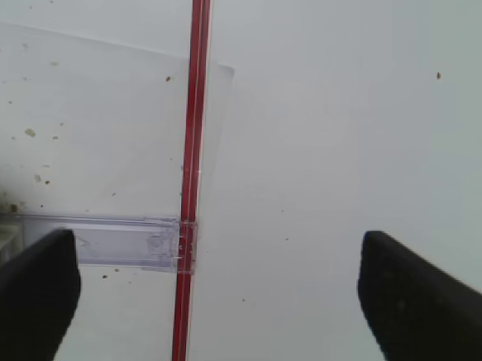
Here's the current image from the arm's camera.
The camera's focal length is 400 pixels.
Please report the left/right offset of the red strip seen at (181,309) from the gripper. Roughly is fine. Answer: Looks like 1 in left.
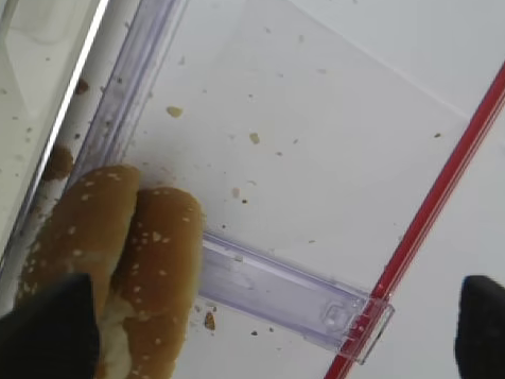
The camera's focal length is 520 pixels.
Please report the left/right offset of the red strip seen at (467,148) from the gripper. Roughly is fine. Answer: Looks like 4 in right.
